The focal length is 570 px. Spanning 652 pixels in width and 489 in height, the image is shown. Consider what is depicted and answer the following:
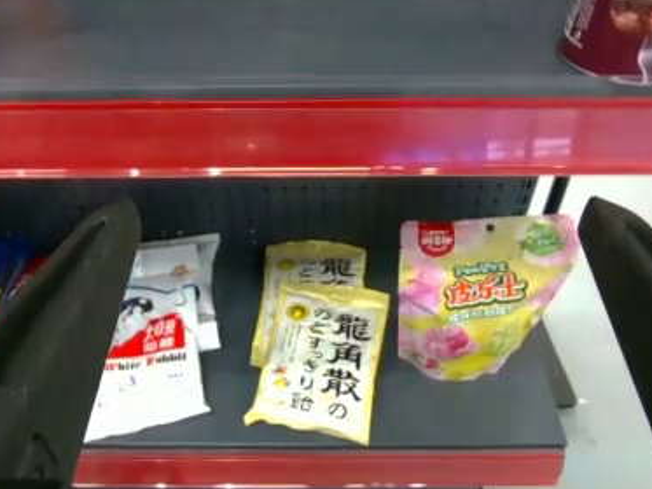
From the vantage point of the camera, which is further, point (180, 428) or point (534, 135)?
point (180, 428)

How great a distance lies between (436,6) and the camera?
0.373 metres

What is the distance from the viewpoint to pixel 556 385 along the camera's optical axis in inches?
47.36

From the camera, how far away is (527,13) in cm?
36.3

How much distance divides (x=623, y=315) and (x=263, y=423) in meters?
0.546

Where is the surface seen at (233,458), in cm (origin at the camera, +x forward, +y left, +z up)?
(59.9, 9.6, -22.3)

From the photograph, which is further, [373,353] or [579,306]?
[579,306]

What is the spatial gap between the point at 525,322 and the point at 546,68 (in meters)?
0.376

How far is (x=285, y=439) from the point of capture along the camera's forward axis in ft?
1.980

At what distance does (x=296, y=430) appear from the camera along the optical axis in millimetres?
608

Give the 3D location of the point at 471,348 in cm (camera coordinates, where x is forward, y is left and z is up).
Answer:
(62.5, -15.7, -11.3)

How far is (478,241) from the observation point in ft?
1.800

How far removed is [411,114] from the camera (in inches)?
11.68

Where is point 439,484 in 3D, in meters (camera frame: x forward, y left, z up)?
(0.624, -0.123, -0.259)

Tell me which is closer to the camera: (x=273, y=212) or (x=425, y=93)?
(x=425, y=93)

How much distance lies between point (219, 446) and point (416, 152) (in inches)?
16.63

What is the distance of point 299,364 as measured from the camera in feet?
2.093

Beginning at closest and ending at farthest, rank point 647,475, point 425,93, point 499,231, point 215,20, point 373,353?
point 425,93 < point 215,20 < point 499,231 < point 373,353 < point 647,475

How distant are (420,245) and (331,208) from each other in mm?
229

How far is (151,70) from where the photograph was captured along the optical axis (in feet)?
1.021

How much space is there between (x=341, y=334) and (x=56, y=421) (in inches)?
23.32

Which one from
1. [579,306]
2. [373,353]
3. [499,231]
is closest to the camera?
[499,231]

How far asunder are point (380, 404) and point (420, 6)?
424mm
